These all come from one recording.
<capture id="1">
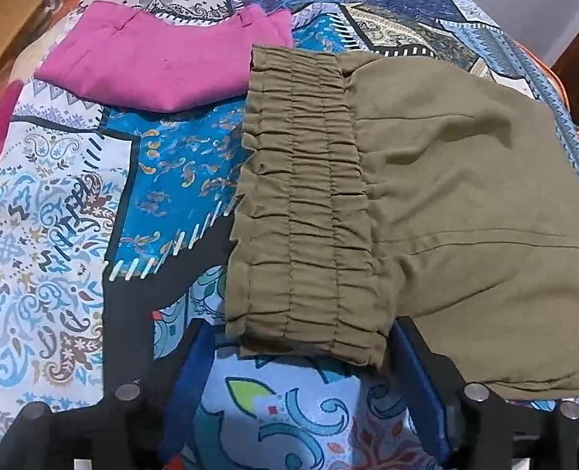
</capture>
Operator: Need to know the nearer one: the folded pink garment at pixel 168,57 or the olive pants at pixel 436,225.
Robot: olive pants
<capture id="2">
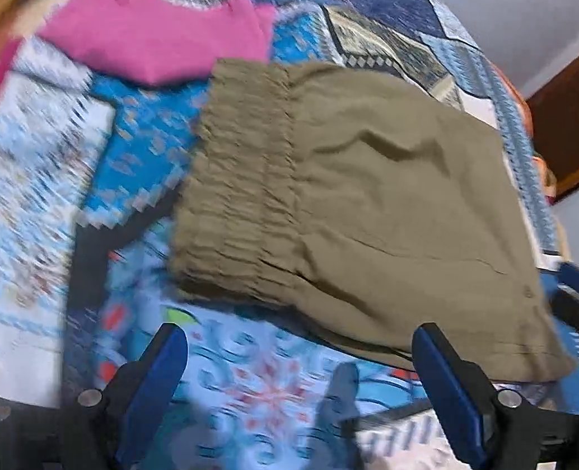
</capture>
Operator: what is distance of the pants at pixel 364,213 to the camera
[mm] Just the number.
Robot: 180
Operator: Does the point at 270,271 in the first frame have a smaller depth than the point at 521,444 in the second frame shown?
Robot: No.
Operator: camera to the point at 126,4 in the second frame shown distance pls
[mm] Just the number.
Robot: 298
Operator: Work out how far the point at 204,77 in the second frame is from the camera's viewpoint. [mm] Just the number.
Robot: 297
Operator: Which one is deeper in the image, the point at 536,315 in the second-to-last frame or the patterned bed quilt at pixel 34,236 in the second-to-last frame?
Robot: patterned bed quilt at pixel 34,236 in the second-to-last frame
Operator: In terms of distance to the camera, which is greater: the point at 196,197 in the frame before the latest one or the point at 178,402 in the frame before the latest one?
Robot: point at 196,197 in the frame before the latest one
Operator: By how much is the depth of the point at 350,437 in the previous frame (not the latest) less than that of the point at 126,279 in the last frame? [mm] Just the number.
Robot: 69
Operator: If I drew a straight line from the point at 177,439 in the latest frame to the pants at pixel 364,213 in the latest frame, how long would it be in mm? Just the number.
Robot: 143
